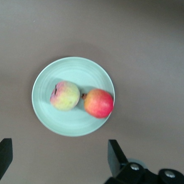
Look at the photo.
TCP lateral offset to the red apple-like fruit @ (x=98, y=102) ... 8.0 centimetres to the right
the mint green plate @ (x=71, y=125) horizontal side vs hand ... right
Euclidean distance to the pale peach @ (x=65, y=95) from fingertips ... 23.2 centimetres
